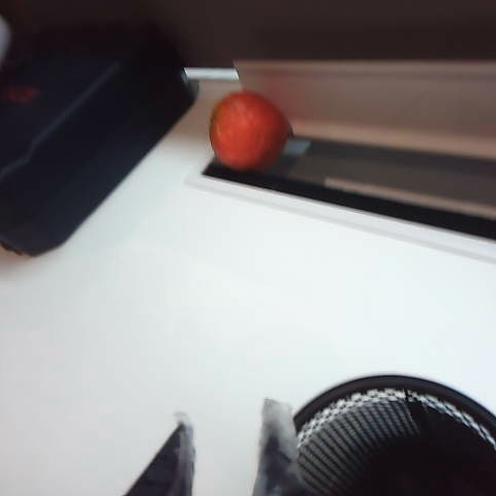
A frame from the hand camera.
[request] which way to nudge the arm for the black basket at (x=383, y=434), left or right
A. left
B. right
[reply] B
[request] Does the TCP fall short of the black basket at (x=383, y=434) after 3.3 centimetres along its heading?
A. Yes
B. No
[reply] A
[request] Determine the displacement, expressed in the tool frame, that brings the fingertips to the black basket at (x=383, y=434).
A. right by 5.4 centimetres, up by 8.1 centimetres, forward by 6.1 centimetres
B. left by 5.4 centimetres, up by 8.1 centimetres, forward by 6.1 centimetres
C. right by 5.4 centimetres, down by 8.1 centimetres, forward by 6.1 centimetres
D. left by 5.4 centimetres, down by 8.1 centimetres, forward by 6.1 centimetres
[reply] C
